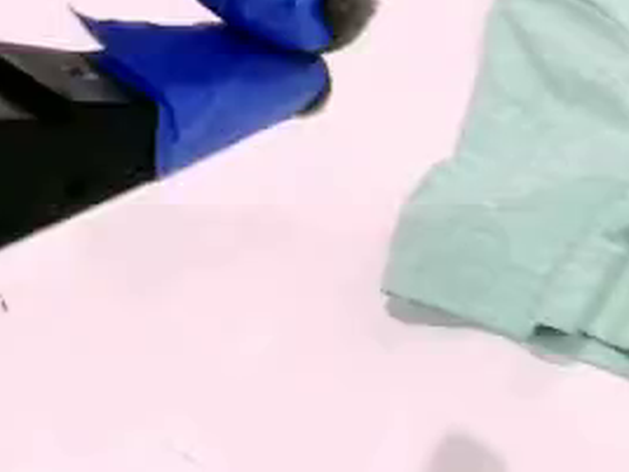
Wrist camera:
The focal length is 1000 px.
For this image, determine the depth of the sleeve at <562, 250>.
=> 0.191 meters.
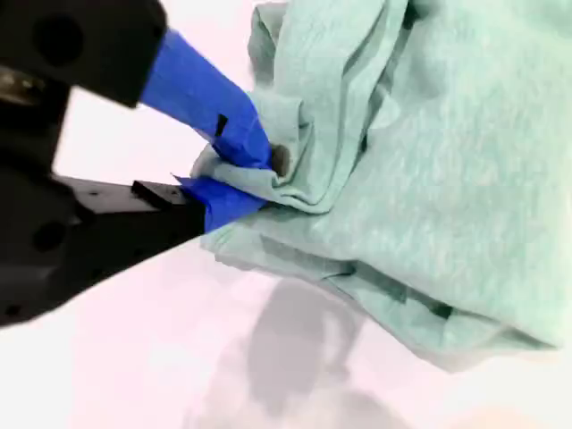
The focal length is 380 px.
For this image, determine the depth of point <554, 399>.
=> 0.095 meters.
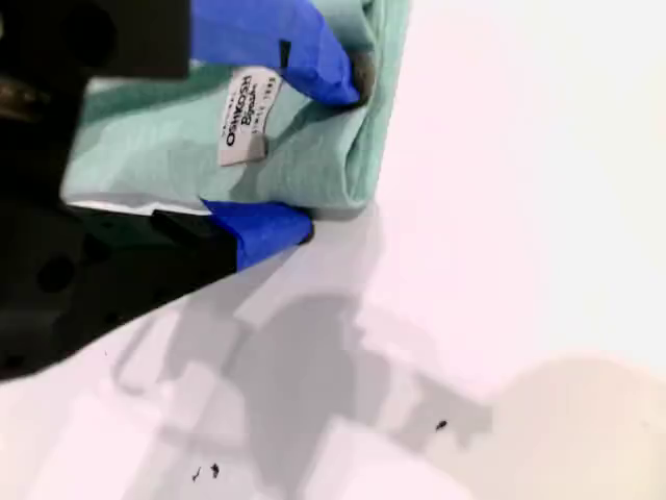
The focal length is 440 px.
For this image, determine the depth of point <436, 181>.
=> 0.098 meters.
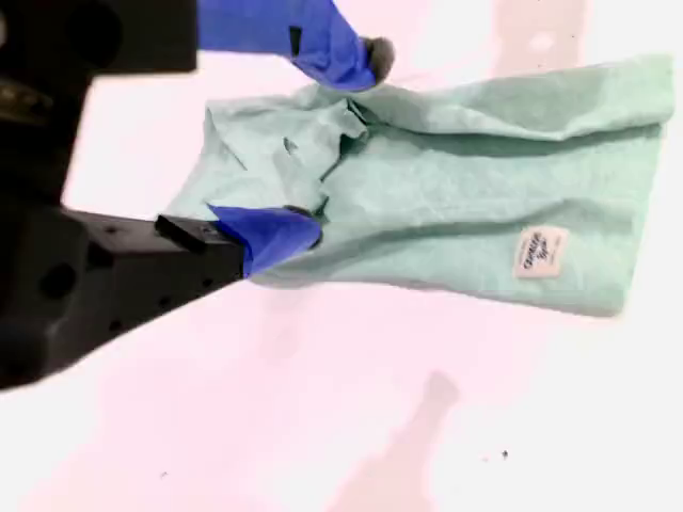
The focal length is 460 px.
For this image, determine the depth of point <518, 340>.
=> 0.180 meters.
